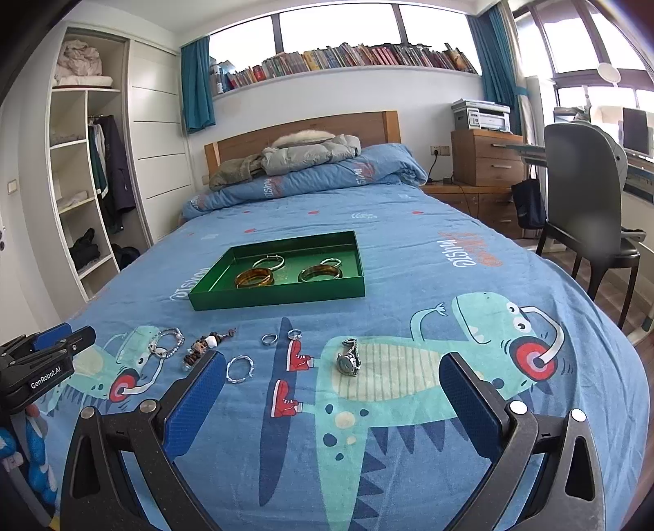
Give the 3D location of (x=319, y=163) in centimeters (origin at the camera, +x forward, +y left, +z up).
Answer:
(138.9, 8.4, 68.8)

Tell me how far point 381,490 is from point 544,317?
295 mm

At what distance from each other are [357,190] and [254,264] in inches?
37.53

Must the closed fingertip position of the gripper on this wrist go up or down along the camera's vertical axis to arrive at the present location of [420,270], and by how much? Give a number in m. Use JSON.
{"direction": "up", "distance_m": 0.051}

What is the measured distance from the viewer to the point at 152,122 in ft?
4.086

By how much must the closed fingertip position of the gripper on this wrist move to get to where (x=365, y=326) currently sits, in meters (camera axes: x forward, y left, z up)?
(0.188, -0.040, -0.025)

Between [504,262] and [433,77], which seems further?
[433,77]

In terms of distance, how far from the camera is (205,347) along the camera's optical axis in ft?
1.007

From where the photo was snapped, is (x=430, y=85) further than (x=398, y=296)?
Yes

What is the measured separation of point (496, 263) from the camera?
16.18 inches

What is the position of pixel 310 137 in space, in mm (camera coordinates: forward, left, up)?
(1458, 151, 926)

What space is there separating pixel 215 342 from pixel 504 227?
2042mm

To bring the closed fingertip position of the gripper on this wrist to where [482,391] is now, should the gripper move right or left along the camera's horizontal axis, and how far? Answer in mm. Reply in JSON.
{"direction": "right", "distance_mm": 51}

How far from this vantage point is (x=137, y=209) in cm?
128.8

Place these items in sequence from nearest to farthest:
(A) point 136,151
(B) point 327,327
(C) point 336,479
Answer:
(C) point 336,479 < (B) point 327,327 < (A) point 136,151

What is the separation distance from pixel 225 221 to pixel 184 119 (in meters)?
1.489

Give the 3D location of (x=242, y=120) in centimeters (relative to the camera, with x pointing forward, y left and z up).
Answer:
(167.5, 74.2, 129.7)

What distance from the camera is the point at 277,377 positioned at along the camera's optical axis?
0.263 metres

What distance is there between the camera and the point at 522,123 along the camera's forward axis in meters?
1.279

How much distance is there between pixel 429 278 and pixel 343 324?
6.72 inches

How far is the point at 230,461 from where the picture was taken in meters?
0.176

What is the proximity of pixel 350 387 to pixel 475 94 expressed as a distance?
2.418 metres

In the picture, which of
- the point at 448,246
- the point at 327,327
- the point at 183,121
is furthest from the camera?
the point at 183,121

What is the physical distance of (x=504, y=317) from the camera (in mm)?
277

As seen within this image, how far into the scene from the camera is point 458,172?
1737 mm

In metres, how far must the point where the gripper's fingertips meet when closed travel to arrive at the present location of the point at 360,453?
0.127

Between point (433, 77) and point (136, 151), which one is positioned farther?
point (433, 77)
